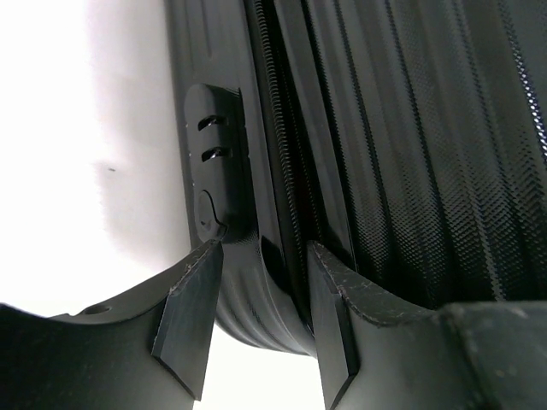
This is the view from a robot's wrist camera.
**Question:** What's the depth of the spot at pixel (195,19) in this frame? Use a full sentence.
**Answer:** The spot at pixel (195,19) has a depth from the camera of 200 millimeters.

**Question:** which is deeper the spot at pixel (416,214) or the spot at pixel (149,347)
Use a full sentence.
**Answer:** Of the spot at pixel (416,214) and the spot at pixel (149,347), the one with the larger depth is the spot at pixel (416,214).

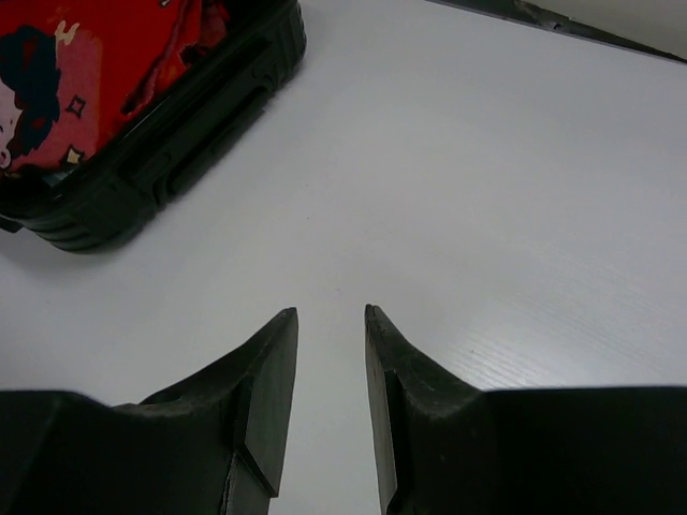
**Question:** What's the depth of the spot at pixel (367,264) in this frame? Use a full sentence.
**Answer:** The spot at pixel (367,264) has a depth from the camera of 404 millimeters.

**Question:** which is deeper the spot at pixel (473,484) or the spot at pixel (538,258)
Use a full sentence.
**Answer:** Of the spot at pixel (473,484) and the spot at pixel (538,258), the one with the larger depth is the spot at pixel (538,258).

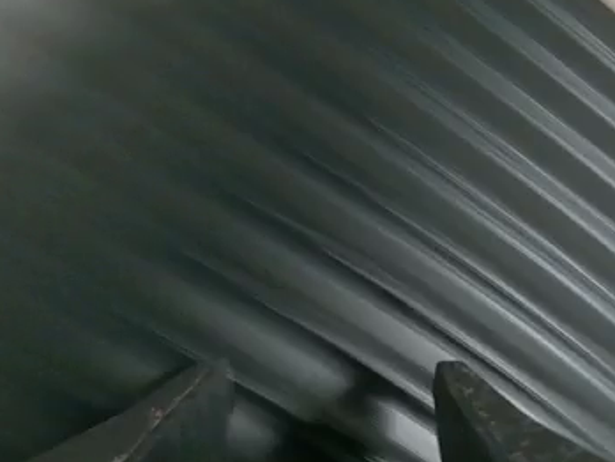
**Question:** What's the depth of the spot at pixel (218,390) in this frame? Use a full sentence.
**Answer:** The spot at pixel (218,390) has a depth from the camera of 137 millimeters.

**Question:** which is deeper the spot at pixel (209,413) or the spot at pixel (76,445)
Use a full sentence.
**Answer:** Of the spot at pixel (209,413) and the spot at pixel (76,445), the one with the larger depth is the spot at pixel (209,413).

